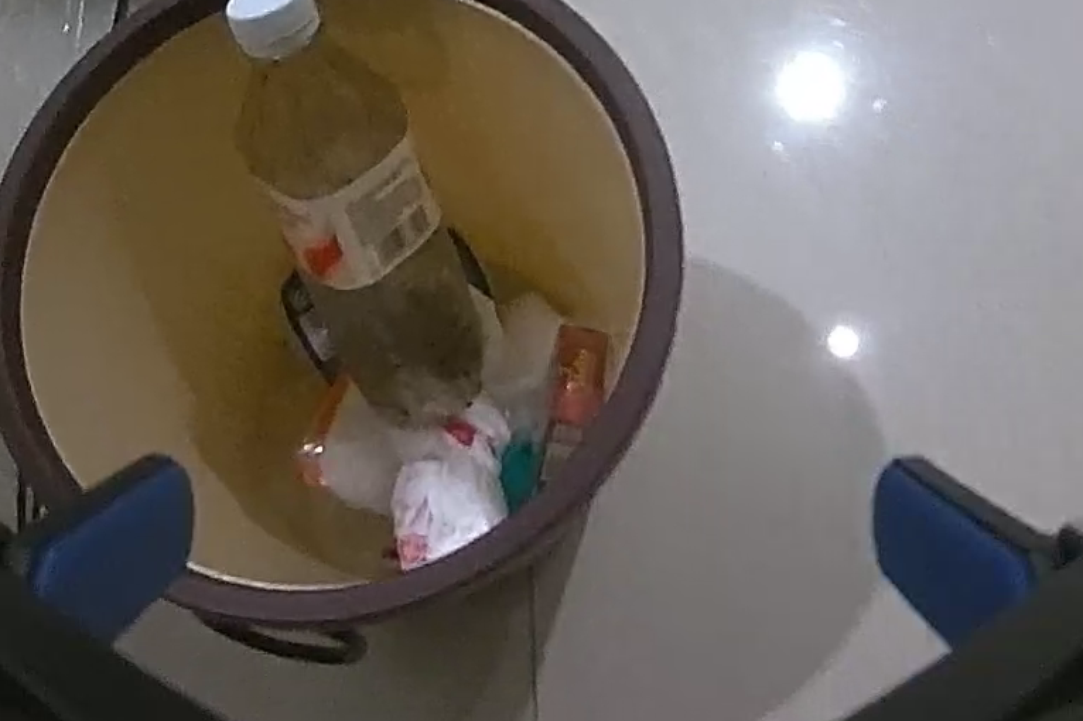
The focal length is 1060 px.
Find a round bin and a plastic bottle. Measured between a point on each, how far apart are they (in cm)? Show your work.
Round bin: at (130, 321), depth ~ 43.3 cm
Plastic bottle: at (325, 149), depth ~ 40.8 cm
Difference across the image ~ 11.9 cm
Depth difference = 43.3 - 40.8 = 2.5 cm
Distance = sqrt(difference across the image**2 + depth difference**2) = sqrt(11.9**2 + 2.5**2) = 12.2 cm
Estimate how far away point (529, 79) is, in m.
0.407
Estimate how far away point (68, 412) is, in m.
0.357
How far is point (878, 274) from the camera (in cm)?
59.6
